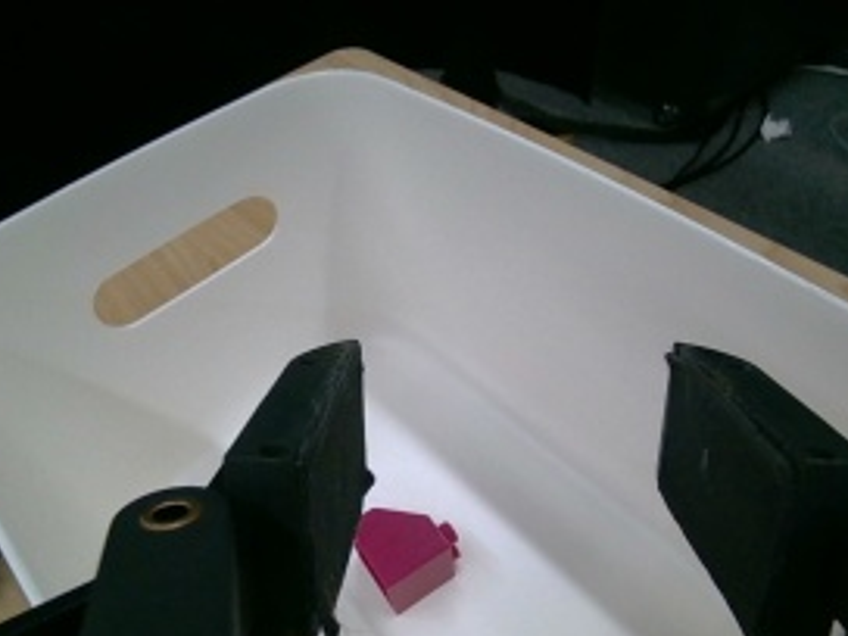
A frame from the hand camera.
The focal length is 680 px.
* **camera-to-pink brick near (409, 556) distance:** 25.7 cm
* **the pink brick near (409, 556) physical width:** 3.3 cm
